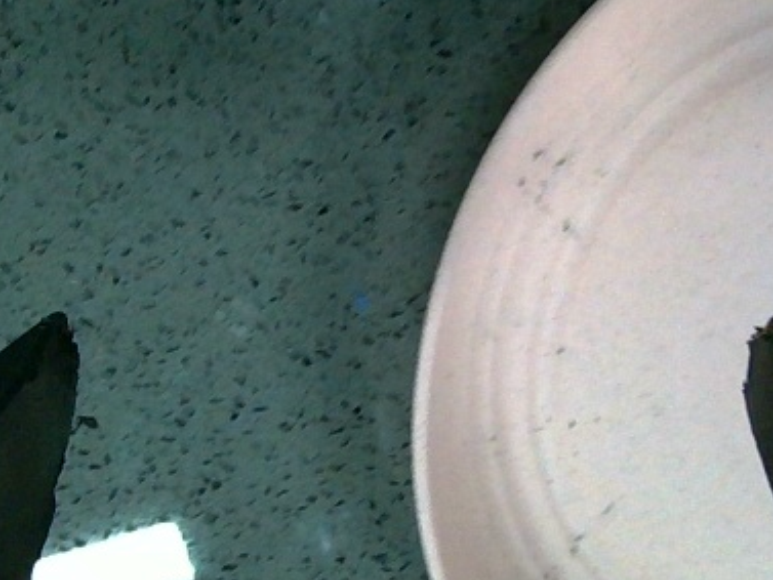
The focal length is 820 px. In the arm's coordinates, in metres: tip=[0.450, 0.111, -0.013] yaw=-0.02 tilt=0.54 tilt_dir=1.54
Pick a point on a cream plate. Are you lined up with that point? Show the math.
Cream plate: at (755, 140)
Where the gripper would land: (370, 280)
Gap right in the picture ≈ 0.081 m
Gap up in the picture ≈ 0.032 m
Picture right, in the arm's axes = (cos(yaw), sin(yaw)) = (cos(-0.02), sin(-0.02)) = (1.000, -0.020)
Picture up, in the arm's axes = (-sin(yaw), cos(yaw)) = (0.020, 1.000)
Move = gap right × picture right + gap up × picture up = 0.081 × (1.000, -0.020) + 0.032 × (0.020, 1.000) = (0.082, 0.030) m
Target = tip + move = (0.450, 0.111) + (0.082, 0.030) = (0.532, 0.141) m
Length of the move = √(0.082² + 0.030²) = 0.087 m
Lined up (within 0.02 m)? 0.087 ≥ 0.02, so no
